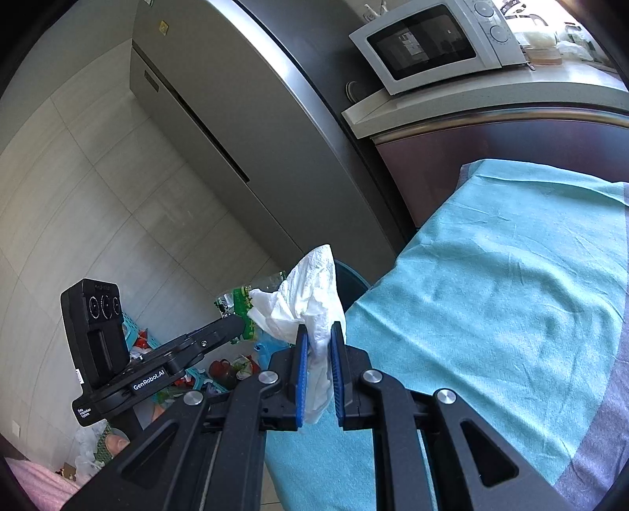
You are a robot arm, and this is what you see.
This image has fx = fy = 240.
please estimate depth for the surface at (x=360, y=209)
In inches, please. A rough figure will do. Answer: approximately 25 inches
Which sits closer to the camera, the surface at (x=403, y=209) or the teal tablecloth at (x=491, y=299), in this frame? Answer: the teal tablecloth at (x=491, y=299)
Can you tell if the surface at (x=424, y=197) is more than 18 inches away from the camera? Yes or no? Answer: yes
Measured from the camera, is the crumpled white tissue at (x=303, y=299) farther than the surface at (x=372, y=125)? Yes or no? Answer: no
